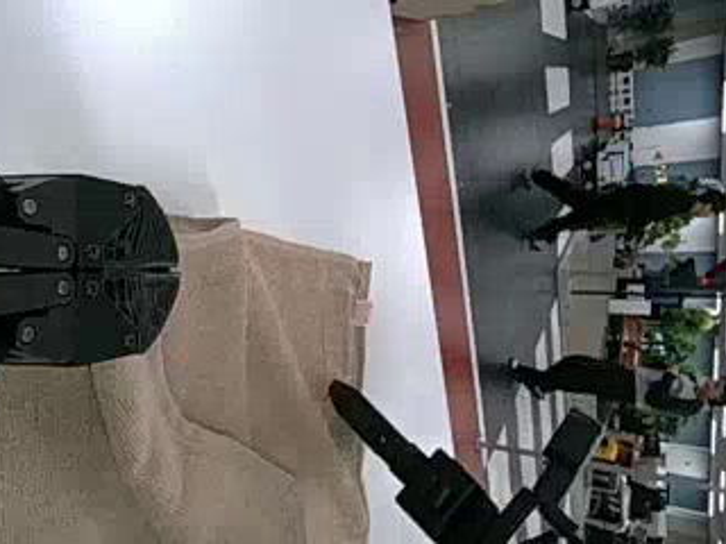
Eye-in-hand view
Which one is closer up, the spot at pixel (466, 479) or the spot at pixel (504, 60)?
The spot at pixel (466, 479).
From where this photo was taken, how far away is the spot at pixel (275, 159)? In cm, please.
Around 42.5 cm.
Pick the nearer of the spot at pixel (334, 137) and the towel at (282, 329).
The towel at (282, 329).
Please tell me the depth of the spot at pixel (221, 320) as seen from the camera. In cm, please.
Around 34.7 cm.
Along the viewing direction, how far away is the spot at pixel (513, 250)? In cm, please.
Around 448.9 cm.
